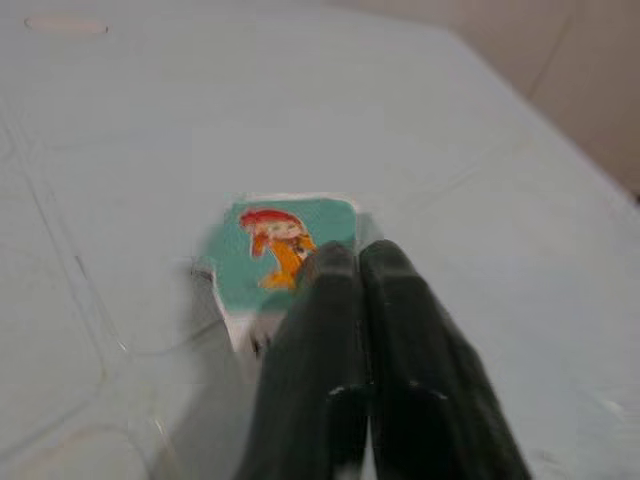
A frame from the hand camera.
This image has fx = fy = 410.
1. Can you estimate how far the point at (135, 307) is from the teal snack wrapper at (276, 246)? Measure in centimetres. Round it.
About 5cm
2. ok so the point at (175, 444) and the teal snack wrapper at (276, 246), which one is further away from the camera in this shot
The teal snack wrapper at (276, 246)
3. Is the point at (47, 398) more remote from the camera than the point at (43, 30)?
No
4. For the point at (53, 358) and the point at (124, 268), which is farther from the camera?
The point at (124, 268)
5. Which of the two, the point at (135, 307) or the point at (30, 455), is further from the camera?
The point at (135, 307)
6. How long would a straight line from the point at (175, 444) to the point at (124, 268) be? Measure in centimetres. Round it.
About 6cm
